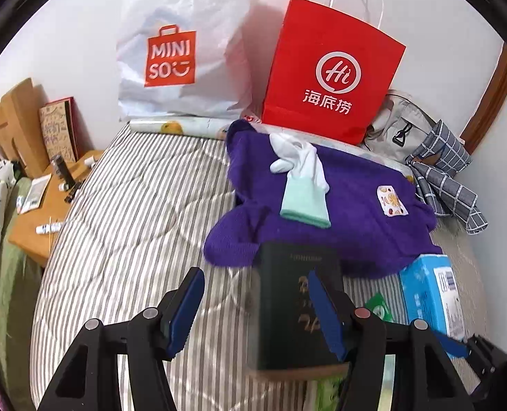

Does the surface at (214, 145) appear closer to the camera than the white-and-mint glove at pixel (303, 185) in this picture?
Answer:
no
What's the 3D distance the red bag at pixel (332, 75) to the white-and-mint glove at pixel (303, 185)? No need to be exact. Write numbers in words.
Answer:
twenty-two centimetres
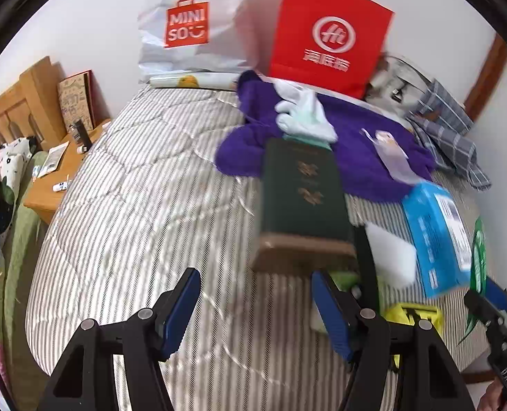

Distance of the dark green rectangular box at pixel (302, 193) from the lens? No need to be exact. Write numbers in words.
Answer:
seventeen centimetres
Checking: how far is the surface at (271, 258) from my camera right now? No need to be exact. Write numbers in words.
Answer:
sixteen centimetres
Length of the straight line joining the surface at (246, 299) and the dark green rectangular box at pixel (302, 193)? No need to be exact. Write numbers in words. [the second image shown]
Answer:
eleven centimetres
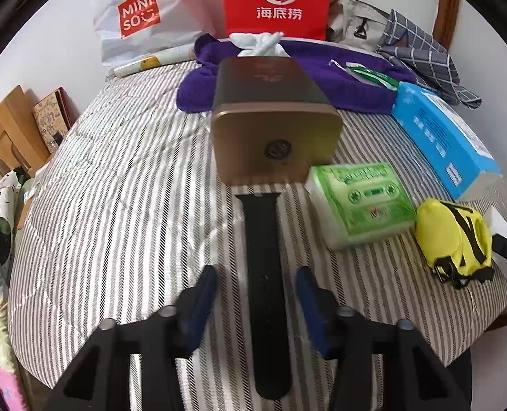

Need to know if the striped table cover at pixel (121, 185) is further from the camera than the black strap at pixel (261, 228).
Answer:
yes
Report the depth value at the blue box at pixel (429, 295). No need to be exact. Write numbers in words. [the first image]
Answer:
eighteen centimetres
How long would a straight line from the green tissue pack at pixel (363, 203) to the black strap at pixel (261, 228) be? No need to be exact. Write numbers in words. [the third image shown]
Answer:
seven centimetres
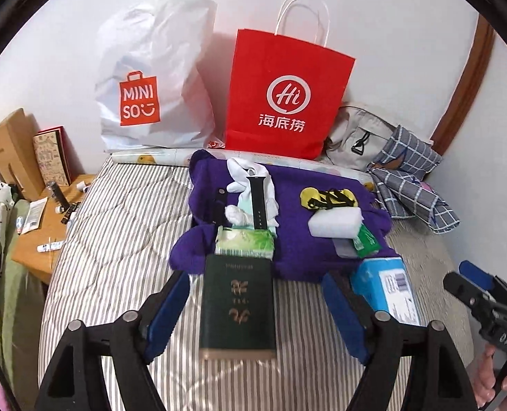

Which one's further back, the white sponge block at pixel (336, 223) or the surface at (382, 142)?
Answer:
the surface at (382, 142)
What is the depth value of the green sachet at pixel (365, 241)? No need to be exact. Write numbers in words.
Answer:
thirty-three centimetres
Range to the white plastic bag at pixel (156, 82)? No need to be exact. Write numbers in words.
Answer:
twenty-nine centimetres
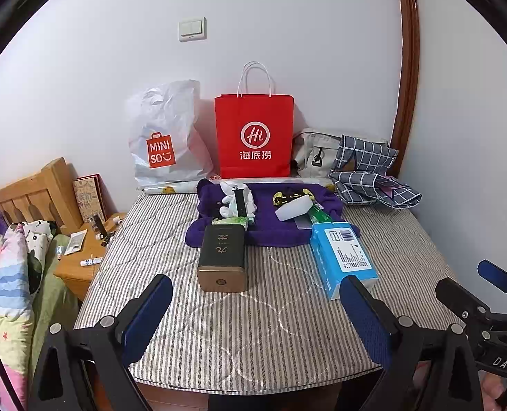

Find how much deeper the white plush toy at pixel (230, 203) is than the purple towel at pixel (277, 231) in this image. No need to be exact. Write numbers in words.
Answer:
eleven centimetres
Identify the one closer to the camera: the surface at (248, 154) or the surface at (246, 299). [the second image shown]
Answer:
the surface at (246, 299)
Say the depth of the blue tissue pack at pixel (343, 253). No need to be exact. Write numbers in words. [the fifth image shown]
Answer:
thirty-six centimetres
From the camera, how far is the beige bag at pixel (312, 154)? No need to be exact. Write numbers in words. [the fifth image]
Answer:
sixty-seven centimetres
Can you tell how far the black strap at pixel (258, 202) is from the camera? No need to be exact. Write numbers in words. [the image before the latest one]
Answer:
thirty-four centimetres
